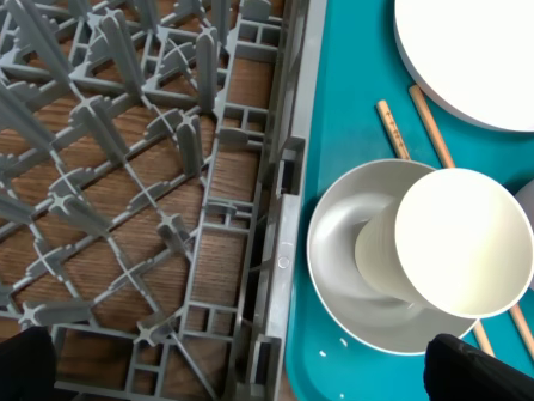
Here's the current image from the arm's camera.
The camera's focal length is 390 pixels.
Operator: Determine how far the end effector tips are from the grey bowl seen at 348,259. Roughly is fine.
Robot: 0.20 meters
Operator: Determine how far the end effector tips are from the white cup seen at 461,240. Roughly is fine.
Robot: 0.16 meters
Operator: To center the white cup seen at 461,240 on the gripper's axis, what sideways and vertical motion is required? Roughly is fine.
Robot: 0.12 meters to the right / 0.03 meters down
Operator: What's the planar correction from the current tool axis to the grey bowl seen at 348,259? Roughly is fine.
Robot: 0.08 meters to the right / 0.08 meters down
